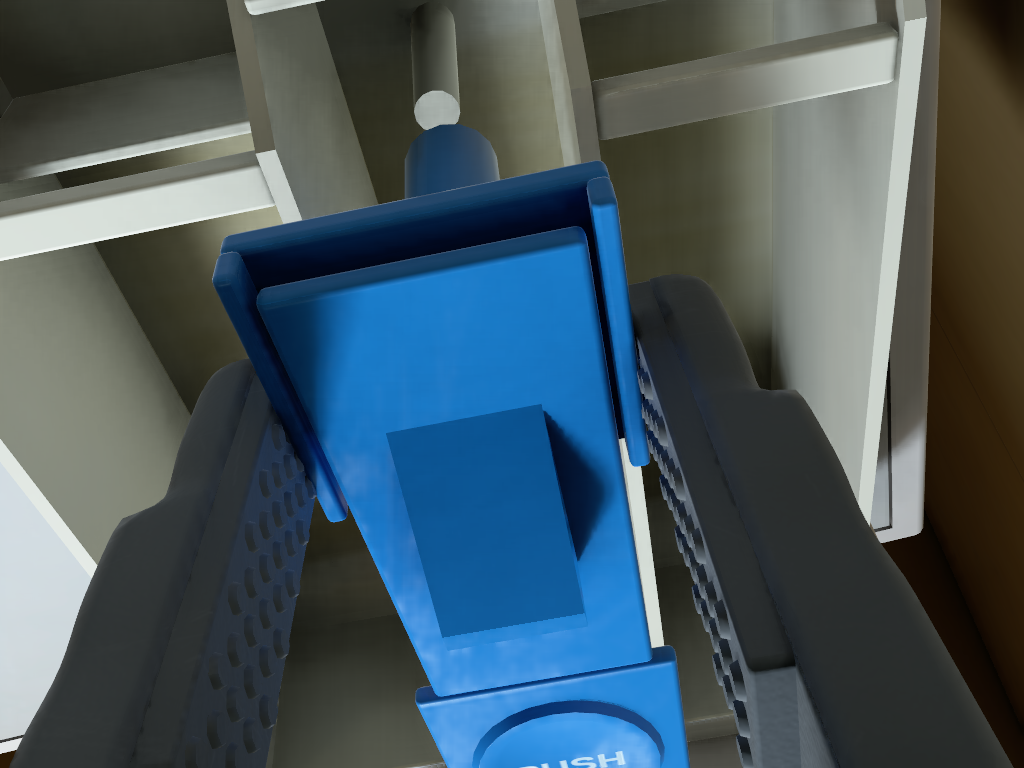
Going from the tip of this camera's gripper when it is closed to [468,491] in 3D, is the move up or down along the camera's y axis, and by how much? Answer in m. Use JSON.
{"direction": "down", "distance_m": 0.021}

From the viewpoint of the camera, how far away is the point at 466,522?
116mm

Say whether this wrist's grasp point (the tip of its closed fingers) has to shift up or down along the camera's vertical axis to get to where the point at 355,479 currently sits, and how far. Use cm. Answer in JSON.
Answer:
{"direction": "down", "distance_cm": 2.0}

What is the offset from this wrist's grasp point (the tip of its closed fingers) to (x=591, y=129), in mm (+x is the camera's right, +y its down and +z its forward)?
(18, -30, 11)

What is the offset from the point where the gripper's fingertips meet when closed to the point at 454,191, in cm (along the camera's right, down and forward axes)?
(0.1, -1.2, -3.4)

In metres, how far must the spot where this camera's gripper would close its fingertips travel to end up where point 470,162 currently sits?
0.027

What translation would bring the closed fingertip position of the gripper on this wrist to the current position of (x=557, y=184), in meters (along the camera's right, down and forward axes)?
(0.011, -0.012, -0.035)

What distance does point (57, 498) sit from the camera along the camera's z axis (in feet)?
0.633

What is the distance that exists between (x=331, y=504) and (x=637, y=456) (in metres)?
0.038

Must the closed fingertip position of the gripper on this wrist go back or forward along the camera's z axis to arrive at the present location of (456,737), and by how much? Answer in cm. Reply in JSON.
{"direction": "forward", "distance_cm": 2.5}

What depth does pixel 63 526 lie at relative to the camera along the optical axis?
0.195 meters

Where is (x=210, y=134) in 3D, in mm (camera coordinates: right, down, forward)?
(-55, -45, 178)

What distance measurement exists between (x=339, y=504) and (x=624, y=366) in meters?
0.040

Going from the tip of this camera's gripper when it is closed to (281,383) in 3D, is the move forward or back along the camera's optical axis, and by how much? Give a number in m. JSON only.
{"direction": "back", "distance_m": 0.027}

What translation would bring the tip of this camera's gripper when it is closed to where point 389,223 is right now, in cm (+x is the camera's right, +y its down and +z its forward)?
(-0.6, -0.8, -3.4)

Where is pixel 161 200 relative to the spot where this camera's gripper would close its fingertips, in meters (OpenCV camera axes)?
(-0.047, -0.020, 0.015)

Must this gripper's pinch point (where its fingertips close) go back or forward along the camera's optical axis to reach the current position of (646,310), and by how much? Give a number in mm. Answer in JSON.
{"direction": "back", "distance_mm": 23}

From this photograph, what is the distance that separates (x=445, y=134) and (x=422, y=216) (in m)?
0.056

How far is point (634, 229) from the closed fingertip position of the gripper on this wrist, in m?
0.113

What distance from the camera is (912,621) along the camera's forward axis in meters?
0.068
